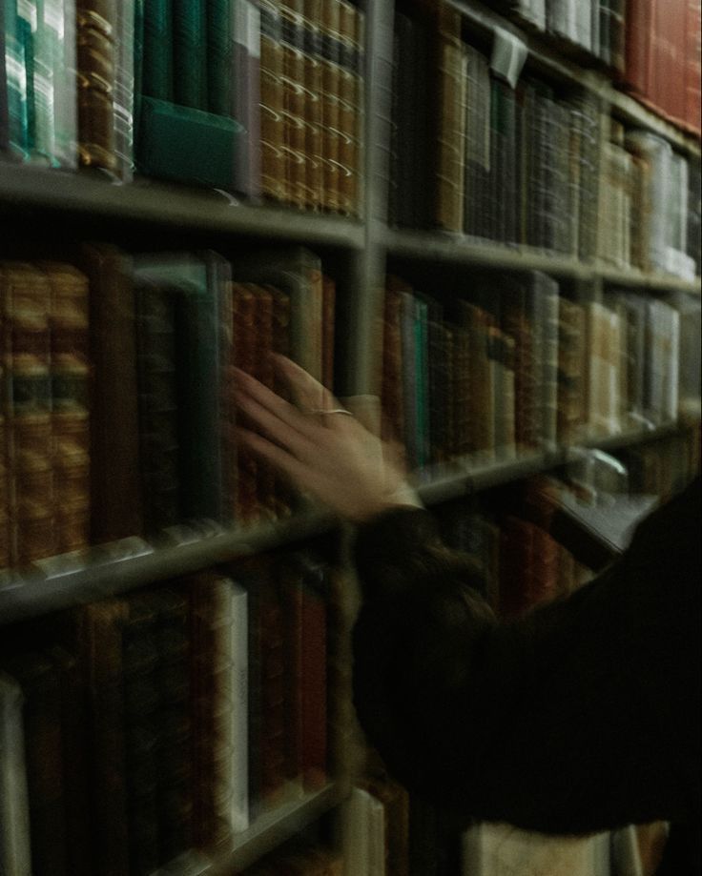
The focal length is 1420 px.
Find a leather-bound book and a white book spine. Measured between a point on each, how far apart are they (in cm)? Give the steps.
Leather-bound book: at (112, 396), depth ≈ 120.5 cm
White book spine: at (239, 709), depth ≈ 137.4 cm
Gap across the image ≈ 31.3 cm
Depth gap = 137.4 − 120.5 = 16.9 cm
Distance = √(gap across the image² + depth gap²) = √(31.3² + 16.9²) = 35.6 cm
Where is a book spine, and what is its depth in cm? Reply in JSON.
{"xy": [71, 403], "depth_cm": 117.8}
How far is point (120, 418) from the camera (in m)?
1.214
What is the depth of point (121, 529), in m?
1.225
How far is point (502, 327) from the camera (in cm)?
184.6
